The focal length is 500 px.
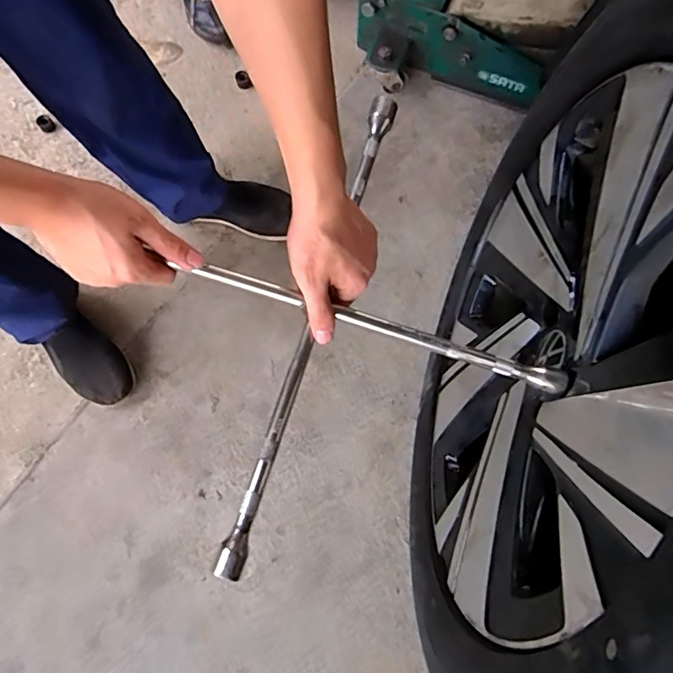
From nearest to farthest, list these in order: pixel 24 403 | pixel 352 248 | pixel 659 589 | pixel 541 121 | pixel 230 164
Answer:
pixel 659 589 → pixel 352 248 → pixel 541 121 → pixel 24 403 → pixel 230 164

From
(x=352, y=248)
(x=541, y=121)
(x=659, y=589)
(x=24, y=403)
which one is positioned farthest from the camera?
(x=24, y=403)

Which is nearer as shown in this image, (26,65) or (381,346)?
(26,65)

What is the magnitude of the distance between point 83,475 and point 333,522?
0.42 meters

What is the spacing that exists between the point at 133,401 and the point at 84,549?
24.3 centimetres

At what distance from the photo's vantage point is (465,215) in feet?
3.16

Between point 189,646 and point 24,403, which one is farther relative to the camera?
point 24,403

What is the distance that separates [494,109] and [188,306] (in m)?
0.71

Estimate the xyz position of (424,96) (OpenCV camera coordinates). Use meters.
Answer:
(0.182, -0.498, 1.038)

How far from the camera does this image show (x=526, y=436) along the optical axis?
0.52 meters

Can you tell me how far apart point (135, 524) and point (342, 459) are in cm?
35.3

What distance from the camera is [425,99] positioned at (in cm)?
103.7

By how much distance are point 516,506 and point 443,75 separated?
0.88m

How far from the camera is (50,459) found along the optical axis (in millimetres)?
838

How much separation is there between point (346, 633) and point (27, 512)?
1.799 ft

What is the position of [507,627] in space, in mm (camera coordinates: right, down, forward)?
(144, 247, 424)

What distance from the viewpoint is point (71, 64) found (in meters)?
0.55

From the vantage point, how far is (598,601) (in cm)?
31.3

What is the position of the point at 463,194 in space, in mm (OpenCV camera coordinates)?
(252, -281, 994)

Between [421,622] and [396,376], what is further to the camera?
[396,376]

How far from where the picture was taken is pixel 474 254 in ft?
2.50

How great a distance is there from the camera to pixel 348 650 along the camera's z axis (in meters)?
0.78

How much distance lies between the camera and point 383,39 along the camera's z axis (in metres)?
0.99
